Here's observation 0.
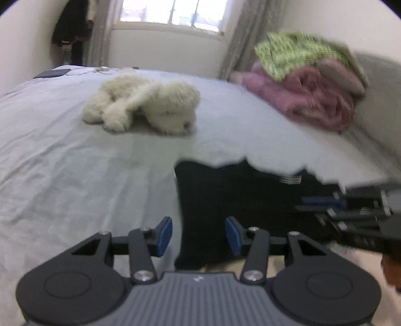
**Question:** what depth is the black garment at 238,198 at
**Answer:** 0.23m

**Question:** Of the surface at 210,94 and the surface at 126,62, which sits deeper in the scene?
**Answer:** the surface at 126,62

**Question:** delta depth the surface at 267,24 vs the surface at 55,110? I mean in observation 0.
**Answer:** 1.26m

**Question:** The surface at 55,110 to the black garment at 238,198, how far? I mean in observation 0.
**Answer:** 0.52m

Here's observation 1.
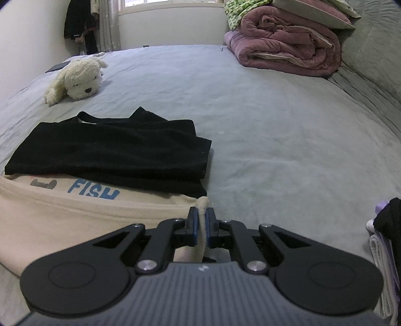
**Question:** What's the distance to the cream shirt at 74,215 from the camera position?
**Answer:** 0.18m

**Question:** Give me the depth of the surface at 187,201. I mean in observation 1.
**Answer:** 0.20m

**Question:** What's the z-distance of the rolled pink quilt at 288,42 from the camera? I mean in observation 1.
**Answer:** 0.62m

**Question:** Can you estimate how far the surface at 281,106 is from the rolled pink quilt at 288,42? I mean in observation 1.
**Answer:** 0.50m

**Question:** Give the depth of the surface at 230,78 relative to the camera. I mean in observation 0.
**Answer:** 1.94m

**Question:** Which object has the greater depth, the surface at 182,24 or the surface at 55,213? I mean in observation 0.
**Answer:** the surface at 182,24

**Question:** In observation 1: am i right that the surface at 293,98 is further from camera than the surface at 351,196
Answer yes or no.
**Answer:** yes

